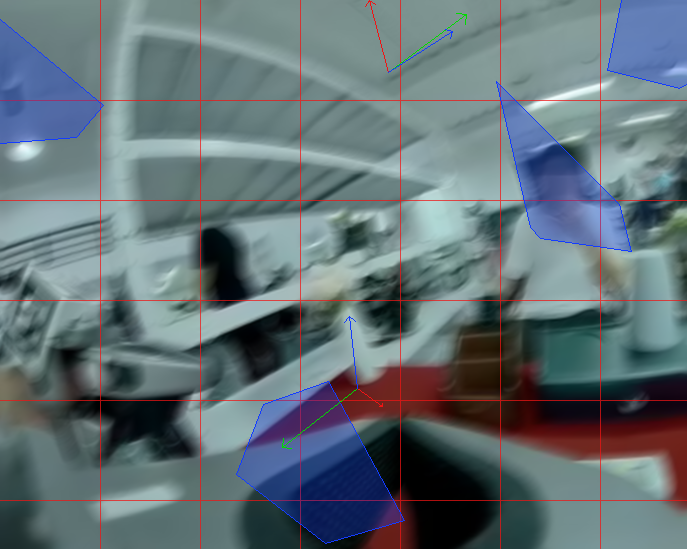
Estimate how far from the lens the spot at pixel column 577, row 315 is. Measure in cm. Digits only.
70.6
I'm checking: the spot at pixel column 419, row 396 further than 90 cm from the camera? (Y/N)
N
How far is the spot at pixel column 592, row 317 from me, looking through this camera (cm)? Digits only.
63.9
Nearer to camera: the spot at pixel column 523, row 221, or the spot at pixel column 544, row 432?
spot at pixel column 544, row 432
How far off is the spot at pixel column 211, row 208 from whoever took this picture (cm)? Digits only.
104.4
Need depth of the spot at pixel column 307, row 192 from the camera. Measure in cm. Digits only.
127.0
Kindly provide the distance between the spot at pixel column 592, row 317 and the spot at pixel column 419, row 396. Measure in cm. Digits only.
81.4
